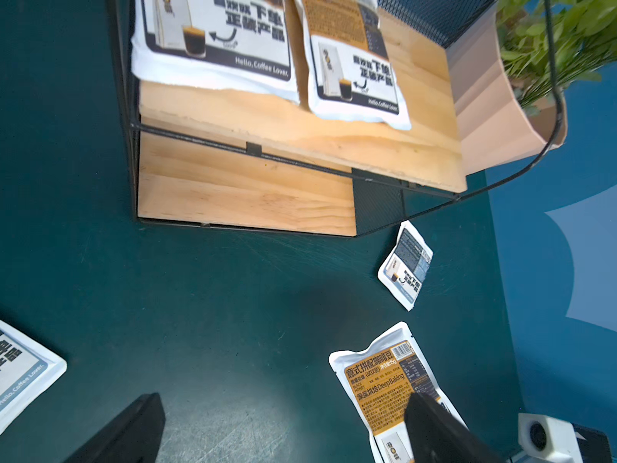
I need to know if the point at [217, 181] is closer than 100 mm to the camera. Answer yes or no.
no
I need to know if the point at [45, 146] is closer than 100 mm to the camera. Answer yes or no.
no
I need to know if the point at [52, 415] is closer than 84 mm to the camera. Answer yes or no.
no
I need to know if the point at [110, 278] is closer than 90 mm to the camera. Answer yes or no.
no
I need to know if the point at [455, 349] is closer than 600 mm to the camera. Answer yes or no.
yes
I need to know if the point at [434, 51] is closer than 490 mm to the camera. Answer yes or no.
yes
